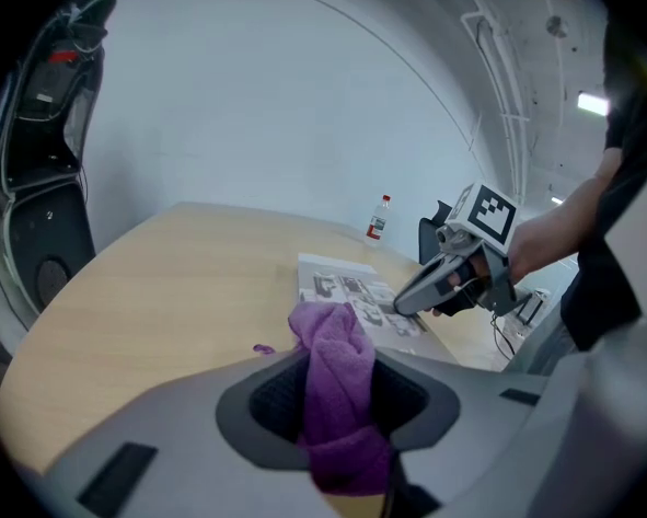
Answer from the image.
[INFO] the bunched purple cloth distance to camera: 7.7 cm
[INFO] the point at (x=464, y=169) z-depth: 155.1 cm
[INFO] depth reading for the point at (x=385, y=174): 113.7 cm
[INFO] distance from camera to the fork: fork not found
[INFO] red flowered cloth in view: NO
